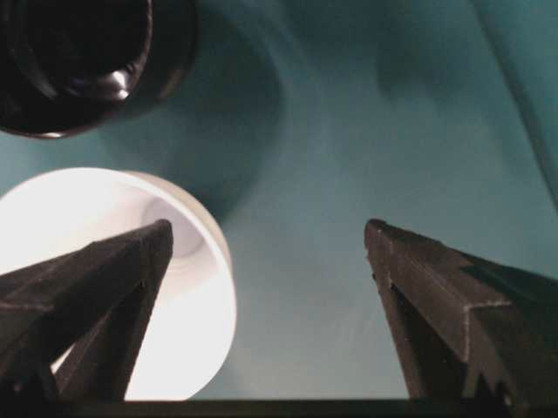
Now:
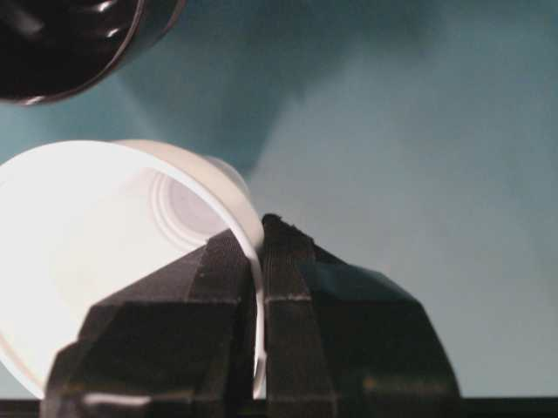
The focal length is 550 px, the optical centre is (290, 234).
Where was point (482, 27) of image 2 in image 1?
[435, 103]
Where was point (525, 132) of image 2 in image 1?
[481, 200]
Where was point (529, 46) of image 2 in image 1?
[478, 120]
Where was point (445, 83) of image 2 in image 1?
[404, 152]
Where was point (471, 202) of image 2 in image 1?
hidden
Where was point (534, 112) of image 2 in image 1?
[488, 181]
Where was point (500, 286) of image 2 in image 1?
hidden
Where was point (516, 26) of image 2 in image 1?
[465, 102]
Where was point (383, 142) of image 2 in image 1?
[348, 208]
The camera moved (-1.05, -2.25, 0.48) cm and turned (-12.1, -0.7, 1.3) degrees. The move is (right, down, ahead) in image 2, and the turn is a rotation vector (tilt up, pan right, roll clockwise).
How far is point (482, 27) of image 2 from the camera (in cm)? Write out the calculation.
Match in image 1: (435, 103)
Lens distortion: small
Corrected for the turn = (435, 103) rotated by (12.1, 0.7, -1.3) degrees = (449, -33)
Parallax in y = -33 - 27 = -60 px
Pixels from centre = -33 - 234 = -267 px
Depth = (focal length * move down - pixels from centre * move ahead) / parallax = (550 * (-2.25) - (-267) * 0.48) / (-60) = (-1237.5 - (-128.16)) / (-60) = -1109.34 / (-60) = 18.5 cm
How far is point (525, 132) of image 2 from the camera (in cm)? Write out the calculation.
Match in image 1: (481, 200)
Lens distortion: small
Corrected for the turn = (481, 200) rotated by (12.1, 0.7, -1.3) degrees = (494, 75)
Parallax in y = 75 - 132 = -57 px
Pixels from centre = 75 - 234 = -159 px
Depth = (focal length * move down - pixels from centre * move ahead) / parallax = (550 * (-2.25) - (-159) * 0.48) / (-57) = (-1237.5 - (-76.32)) / (-57) = -1161.18 / (-57) = 20.4 cm
